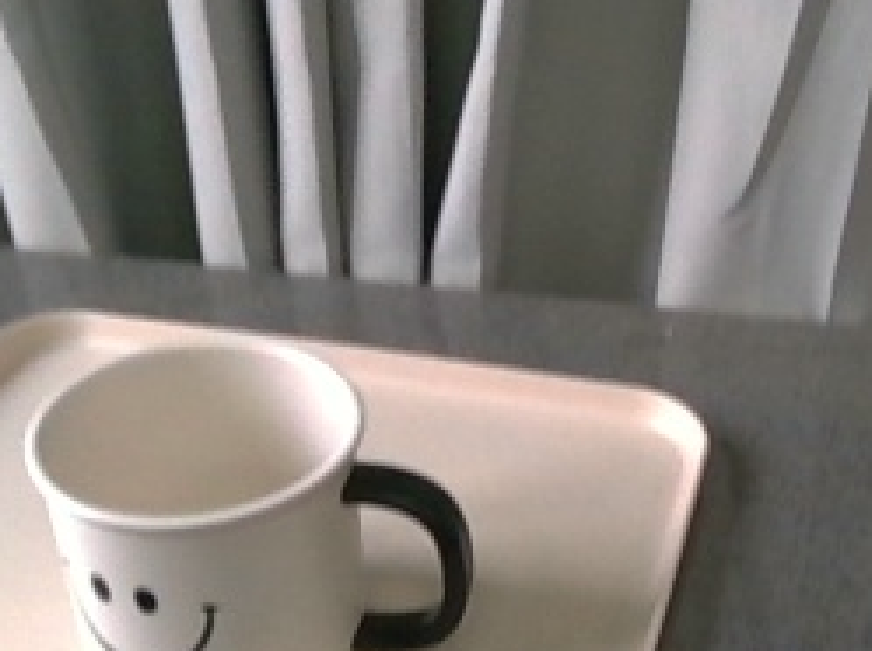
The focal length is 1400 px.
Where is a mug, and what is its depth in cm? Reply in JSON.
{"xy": [194, 470], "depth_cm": 45.1}
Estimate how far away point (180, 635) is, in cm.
38.6
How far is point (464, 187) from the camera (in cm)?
61.4
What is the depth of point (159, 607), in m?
0.380
